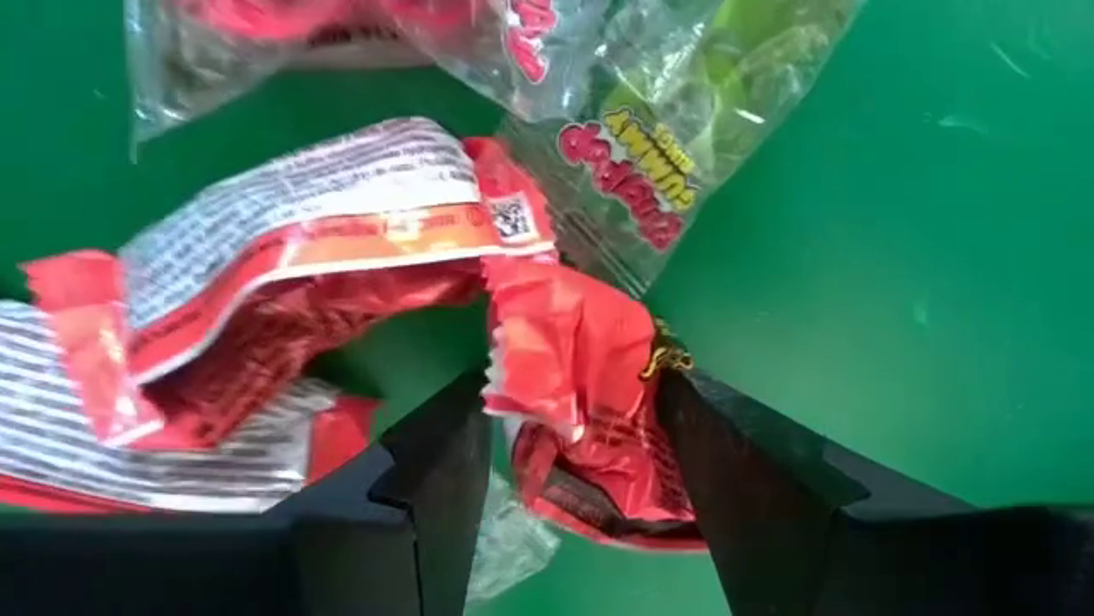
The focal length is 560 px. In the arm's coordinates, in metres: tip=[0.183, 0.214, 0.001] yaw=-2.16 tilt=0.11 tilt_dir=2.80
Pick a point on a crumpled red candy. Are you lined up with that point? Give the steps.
Crumpled red candy: at (573, 385)
Going straight down, the gripper lands at: (597, 399)
Gap right in the picture: about -0.007 m
Gap up in the picture: about 0.016 m
Picture right, in the arm's axes = (cos(yaw), sin(yaw)) = (cos(-2.16), sin(-2.16)) = (-0.556, -0.831)
Picture up, in the arm's axes = (-sin(yaw), cos(yaw)) = (0.831, -0.556)
Move = gap right * picture right + gap up * picture up = -0.007 * (-0.556, -0.831) + 0.016 * (0.831, -0.556) = (0.017, -0.003) m
Goal = tip + move = (0.183, 0.214) + (0.017, -0.003) = (0.200, 0.211) m
Length of the move = sqrt(0.017^2 + (-0.003)^2) = 0.017 m
Lined up (within 0.02 m)? 0.017 < 0.02, so yes
